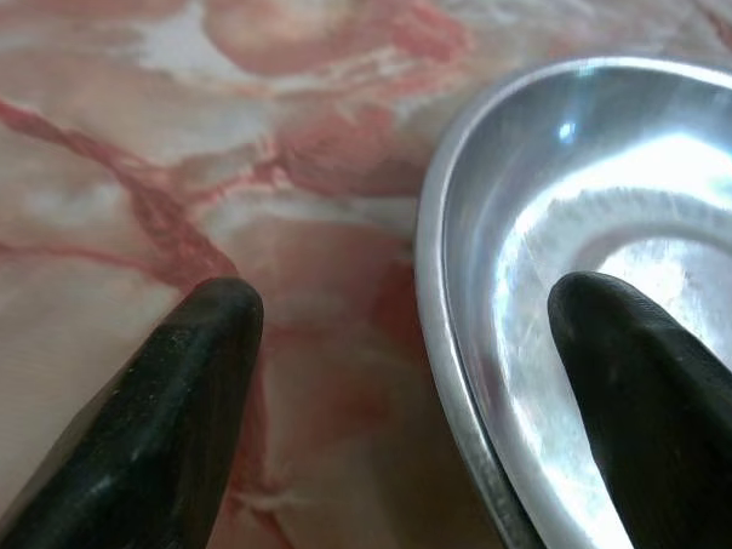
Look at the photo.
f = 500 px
**Find the distance between the plate at [590, 205] and the camera. Report lengths in centimetres. Roughly is fine. Answer in JSON.**
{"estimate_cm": 15}

**How far into the scene is the spot at [68, 394], counting from the camera in centimetres? Roughly is fine. Answer in JSON.**
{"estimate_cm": 11}

**The spot at [451, 416]: more than 10 centimetres from the lens or not? Answer in JSON.**
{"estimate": false}

**How far away does the spot at [376, 66] sit from the point where this was shot in centimetres? Roughly is fine. Answer in JSON.**
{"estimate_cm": 18}

**Distance, the plate at [590, 205] to the spot at [121, 123] in centimetres? Roughly is fine. Answer in JSON.**
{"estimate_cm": 15}

**I'd like the distance from the camera to the spot at [121, 123]. Report lengths in centimetres. Roughly is fine. Answer in JSON.**
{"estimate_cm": 15}

